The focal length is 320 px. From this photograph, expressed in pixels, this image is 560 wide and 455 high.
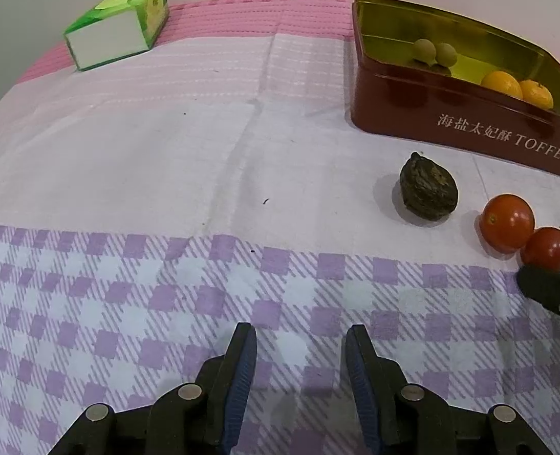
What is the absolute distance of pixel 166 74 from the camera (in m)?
0.25

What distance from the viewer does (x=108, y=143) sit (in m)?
0.20

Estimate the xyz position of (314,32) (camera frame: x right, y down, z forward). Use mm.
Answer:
(33, -208, 287)

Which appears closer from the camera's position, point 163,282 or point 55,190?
point 163,282

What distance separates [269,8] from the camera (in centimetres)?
33.5

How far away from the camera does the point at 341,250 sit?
14.2 cm

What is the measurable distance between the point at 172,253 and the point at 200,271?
2.1 cm

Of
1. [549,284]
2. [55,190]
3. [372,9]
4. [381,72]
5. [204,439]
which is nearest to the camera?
[204,439]

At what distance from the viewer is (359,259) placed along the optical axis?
0.14m

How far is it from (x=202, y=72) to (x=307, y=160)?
0.14 m

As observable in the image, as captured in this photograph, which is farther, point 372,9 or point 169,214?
point 372,9

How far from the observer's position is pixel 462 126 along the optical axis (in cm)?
16.8

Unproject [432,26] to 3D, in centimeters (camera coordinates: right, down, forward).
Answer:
(15.3, -21.5, 25.2)

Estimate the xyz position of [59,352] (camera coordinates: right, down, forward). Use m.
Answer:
(-0.112, 0.059, 0.119)

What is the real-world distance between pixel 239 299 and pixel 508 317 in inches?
5.06

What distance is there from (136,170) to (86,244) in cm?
5.6

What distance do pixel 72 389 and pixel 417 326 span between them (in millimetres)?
162

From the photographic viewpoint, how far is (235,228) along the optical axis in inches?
5.83

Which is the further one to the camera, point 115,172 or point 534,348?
point 115,172

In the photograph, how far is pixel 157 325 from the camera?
0.13 meters

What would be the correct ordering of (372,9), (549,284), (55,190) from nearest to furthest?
(549,284) → (55,190) → (372,9)

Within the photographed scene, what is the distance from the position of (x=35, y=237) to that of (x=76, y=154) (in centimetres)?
7.1

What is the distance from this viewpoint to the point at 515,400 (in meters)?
0.10
